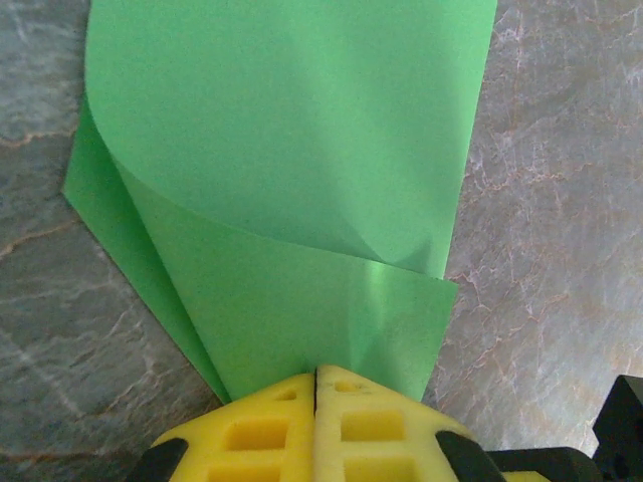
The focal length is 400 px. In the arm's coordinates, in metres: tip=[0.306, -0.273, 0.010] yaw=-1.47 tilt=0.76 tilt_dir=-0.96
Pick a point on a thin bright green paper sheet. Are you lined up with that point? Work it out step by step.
Thin bright green paper sheet: pixel (266, 170)
Where the gripper would land if lowered vertically: (317, 385)
Error right in the image ≈ -0.013 m
Error up in the image ≈ 0.051 m
Image right, in the arm's axes = (cos(yaw), sin(yaw)) = (cos(-1.47), sin(-1.47)) = (0.101, -0.995)
Image up, in the arm's axes = (-sin(yaw), cos(yaw)) = (0.995, 0.101)
Move = error right · image right + error up · image up = -0.013 · (0.101, -0.995) + 0.051 · (0.995, 0.101) = (0.049, 0.018) m
Goal = tip + move = (0.306, -0.273) + (0.049, 0.018) = (0.355, -0.255) m
Length of the move = √(0.049² + 0.018²) = 0.052 m
Lined up (within 0.02 m)? 0.052 ≥ 0.02, so no
